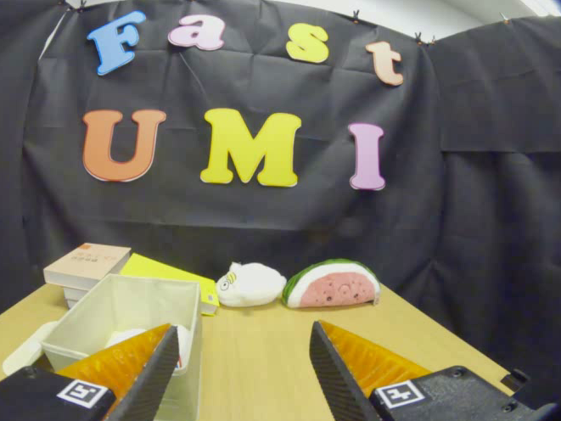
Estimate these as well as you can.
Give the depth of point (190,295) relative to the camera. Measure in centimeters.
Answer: Relative to the camera, point (190,295) sits at a depth of 45.8 centimeters.
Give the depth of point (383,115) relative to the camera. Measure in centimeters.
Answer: Relative to the camera, point (383,115) sits at a depth of 88.5 centimeters.
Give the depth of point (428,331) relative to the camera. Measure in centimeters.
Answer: Relative to the camera, point (428,331) sits at a depth of 49.6 centimeters.
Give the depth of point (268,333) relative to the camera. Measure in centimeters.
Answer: Relative to the camera, point (268,333) sits at a depth of 49.0 centimeters.
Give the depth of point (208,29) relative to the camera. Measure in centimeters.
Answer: Relative to the camera, point (208,29) sits at a depth of 71.5 centimeters.
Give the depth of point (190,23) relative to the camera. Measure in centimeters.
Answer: Relative to the camera, point (190,23) sits at a depth of 69.7 centimeters.
